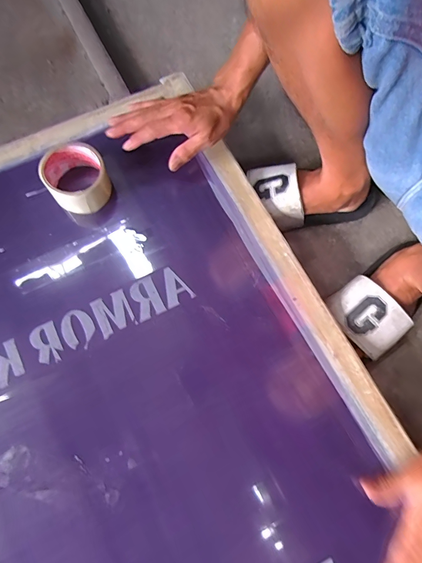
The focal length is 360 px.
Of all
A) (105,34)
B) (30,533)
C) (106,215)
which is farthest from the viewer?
(105,34)

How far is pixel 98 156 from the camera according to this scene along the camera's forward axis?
19.45 inches

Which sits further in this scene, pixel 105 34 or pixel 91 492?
pixel 105 34

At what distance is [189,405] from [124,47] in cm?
66.9

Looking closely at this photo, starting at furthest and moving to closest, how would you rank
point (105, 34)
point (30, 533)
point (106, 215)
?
point (105, 34)
point (106, 215)
point (30, 533)

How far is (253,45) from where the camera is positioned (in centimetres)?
46.0

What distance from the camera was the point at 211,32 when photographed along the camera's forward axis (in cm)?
72.7

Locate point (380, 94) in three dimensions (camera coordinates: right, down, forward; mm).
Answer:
(143, -157, 307)

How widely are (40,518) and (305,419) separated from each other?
33.6 centimetres

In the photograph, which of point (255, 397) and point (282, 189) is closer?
point (255, 397)

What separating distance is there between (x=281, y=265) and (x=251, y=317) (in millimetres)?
89

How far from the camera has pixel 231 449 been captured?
441mm

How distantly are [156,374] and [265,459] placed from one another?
0.172m

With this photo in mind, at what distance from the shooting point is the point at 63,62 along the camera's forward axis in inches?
26.30

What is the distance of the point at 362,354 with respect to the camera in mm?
511

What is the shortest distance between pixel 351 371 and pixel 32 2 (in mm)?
862

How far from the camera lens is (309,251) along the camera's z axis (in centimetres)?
60.3

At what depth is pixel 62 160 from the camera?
50.5 cm

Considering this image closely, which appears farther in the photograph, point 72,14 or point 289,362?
point 72,14

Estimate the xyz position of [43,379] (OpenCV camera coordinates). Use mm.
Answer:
(-212, 124, 444)

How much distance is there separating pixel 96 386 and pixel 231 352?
0.585 ft

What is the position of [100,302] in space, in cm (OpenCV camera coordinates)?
(-15.0, 2.9, 47.8)

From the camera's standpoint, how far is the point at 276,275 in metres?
0.501
